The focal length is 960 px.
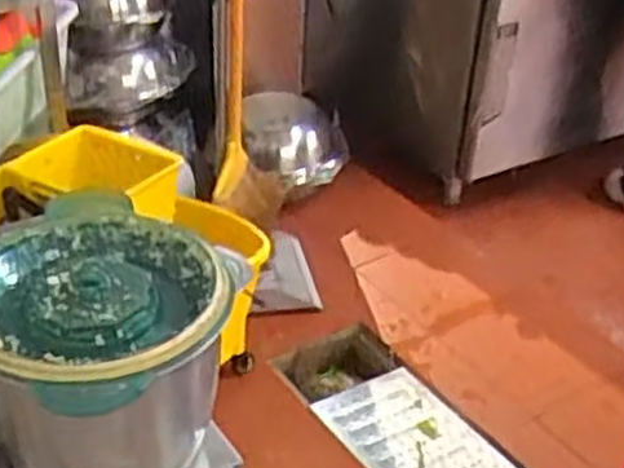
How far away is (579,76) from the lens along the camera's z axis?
277.0cm

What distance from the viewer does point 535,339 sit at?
2118mm

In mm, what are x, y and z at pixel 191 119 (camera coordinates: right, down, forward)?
(-335, -317, 2659)

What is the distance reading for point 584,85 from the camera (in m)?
2.816

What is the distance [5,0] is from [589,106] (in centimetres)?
172.3

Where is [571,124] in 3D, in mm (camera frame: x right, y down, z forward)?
(753, -316, 2877)

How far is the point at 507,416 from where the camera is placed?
2003 millimetres

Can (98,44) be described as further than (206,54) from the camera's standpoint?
No

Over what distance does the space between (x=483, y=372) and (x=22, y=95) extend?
1129 millimetres

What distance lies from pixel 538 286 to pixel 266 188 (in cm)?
73.4

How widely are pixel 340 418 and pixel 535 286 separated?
0.780 meters

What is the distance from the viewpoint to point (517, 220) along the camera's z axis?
268.8cm

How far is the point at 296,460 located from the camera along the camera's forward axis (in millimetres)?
1770

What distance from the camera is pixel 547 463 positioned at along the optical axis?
6.477 ft

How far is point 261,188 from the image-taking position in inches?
99.50

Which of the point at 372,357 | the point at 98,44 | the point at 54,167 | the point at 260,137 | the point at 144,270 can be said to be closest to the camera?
the point at 144,270

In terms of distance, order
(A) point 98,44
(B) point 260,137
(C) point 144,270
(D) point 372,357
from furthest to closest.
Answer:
1. (B) point 260,137
2. (A) point 98,44
3. (D) point 372,357
4. (C) point 144,270

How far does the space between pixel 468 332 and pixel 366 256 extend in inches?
15.40

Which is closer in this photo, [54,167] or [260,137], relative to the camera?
[54,167]

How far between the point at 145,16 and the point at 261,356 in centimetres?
99.1

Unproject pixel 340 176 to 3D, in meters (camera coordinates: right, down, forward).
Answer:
(0.077, -0.158, 2.678)

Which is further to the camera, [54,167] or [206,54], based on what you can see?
[206,54]

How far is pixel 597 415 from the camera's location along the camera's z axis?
2026mm
